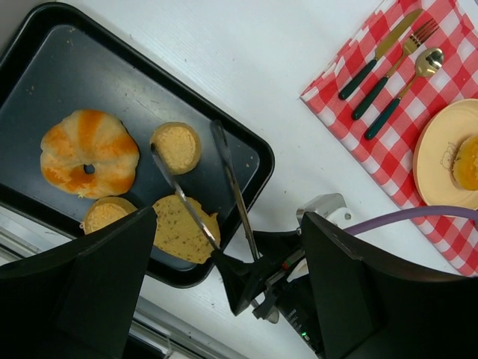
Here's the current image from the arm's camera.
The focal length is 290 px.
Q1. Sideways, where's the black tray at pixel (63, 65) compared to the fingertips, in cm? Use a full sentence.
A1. The left/right displacement of the black tray at pixel (63, 65) relative to the tool tip is 20.7 centimetres to the left.

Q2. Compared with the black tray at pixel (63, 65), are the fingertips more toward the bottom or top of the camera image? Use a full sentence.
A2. The fingertips are nearer the bottom of the camera image than the black tray at pixel (63, 65).

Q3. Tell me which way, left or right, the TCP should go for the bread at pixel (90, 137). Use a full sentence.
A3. In this image, the bread at pixel (90, 137) sits on the gripper's left.

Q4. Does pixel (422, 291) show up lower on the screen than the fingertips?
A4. Yes.

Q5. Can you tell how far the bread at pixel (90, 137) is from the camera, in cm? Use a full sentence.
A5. In this image, the depth of the bread at pixel (90, 137) is roughly 32.4 centimetres.

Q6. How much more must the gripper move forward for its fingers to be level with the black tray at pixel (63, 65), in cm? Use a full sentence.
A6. For the fingertips to be even with the black tray at pixel (63, 65), the arm must advance 24.7 centimetres.

